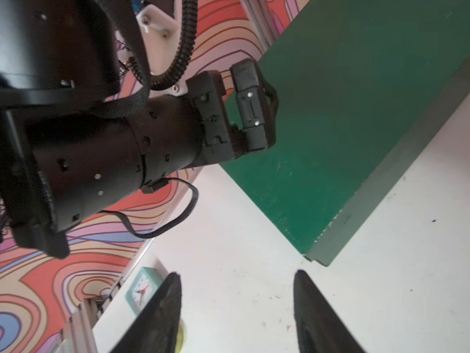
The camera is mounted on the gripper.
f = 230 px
- required lateral move for the green box located at <367, 105>: right
- the green box located at <367, 105> distance along gripper axis: 20.5 cm
